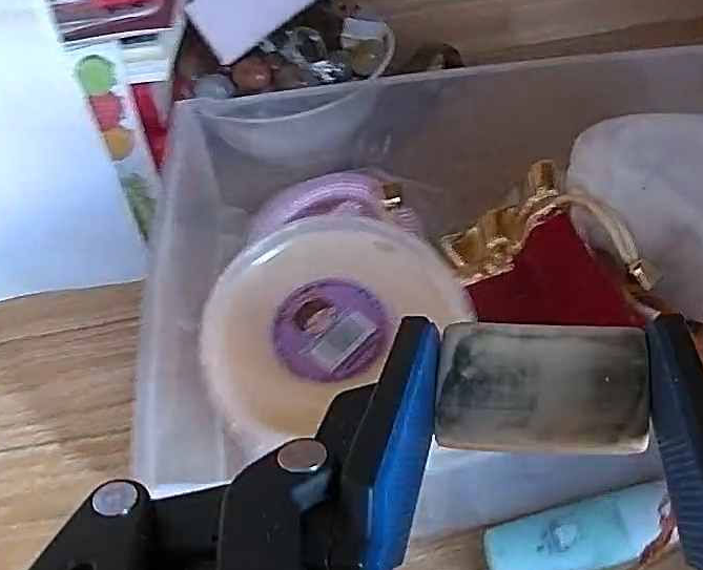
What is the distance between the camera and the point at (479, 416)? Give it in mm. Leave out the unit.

114

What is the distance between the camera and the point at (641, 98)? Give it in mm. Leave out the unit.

257

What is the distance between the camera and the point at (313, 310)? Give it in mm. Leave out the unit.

159

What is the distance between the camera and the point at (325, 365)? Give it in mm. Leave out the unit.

151

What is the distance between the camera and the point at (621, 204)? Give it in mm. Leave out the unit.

183

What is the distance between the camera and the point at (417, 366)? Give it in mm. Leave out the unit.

106

